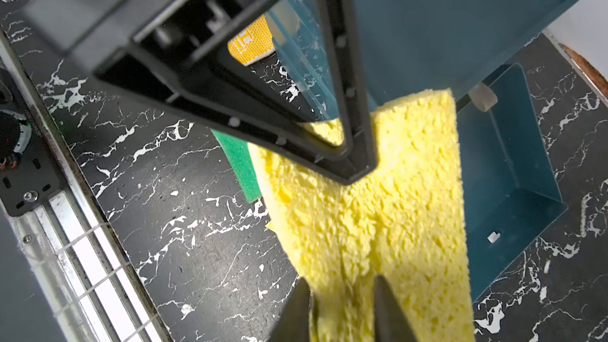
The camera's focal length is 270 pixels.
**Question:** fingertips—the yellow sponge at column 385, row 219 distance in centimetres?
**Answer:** 2.8

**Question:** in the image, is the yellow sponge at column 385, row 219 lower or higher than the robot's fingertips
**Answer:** higher

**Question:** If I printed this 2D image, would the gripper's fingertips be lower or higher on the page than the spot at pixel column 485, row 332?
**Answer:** higher

